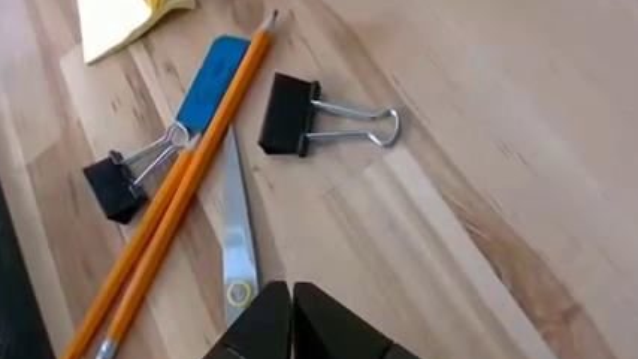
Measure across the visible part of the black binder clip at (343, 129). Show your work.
True span ~ 5.4 cm
Opposite edges: (266, 111), (395, 141)
Span in pixels = sqrt((395 - 266)**2 + (141 - 111)**2) = 132 px
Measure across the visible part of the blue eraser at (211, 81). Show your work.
True span ~ 4.8 cm
Opposite edges: (188, 128), (233, 37)
Span in pixels = sqrt((233 - 188)**2 + (128 - 37)**2) = 102 px
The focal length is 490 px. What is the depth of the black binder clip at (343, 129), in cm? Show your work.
Depth = focal length * true span / span in pixels = 490 * 5.4 / 132 = 20.0 cm
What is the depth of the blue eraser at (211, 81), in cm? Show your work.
Depth = focal length * true span / span in pixels = 490 * 4.8 / 102 = 23.1 cm
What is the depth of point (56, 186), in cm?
26.2
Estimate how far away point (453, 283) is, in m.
0.17
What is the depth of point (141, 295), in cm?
22.0
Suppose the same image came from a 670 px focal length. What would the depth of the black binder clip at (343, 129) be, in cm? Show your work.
Depth = focal length * true span / span in pixels = 670 * 5.4 / 132 = 27.4 cm
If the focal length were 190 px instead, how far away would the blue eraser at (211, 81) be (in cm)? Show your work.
Depth = focal length * true span / span in pixels = 190 * 4.8 / 102 = 8.9 cm
